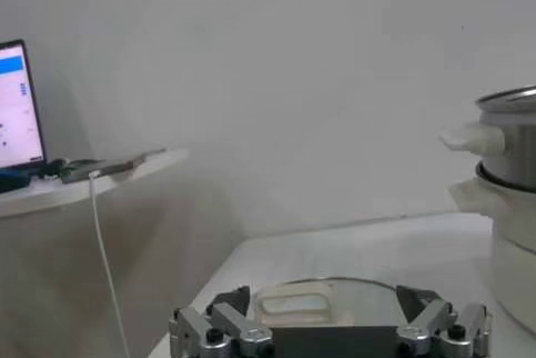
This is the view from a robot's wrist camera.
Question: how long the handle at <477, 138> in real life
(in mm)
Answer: Around 51 millimetres.

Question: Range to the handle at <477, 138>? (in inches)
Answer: Around 12.8 inches.

